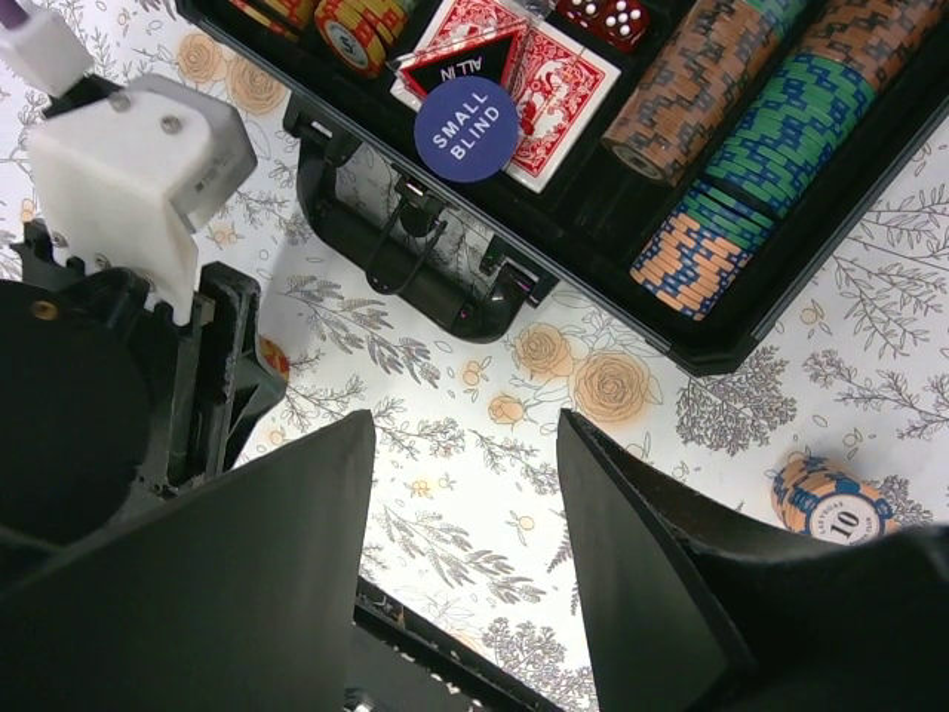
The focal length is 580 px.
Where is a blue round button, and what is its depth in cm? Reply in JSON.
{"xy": [466, 122], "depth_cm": 26.1}
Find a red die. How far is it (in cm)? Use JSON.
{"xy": [625, 25], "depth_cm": 25.7}
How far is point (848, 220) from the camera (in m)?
0.225
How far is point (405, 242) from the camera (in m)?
0.309
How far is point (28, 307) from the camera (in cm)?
11.7
